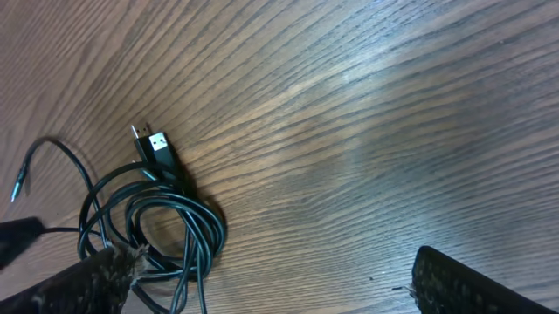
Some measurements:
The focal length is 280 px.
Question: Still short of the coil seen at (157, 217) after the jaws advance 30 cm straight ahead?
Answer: No

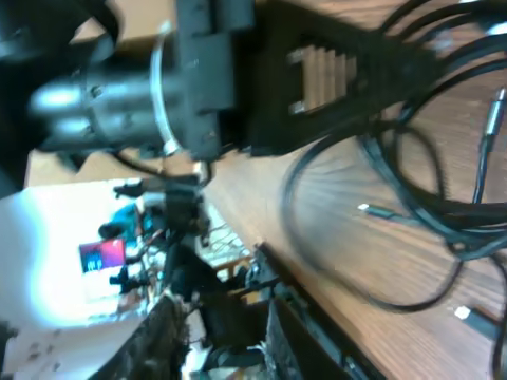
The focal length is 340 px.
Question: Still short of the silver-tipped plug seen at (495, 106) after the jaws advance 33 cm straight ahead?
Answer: No

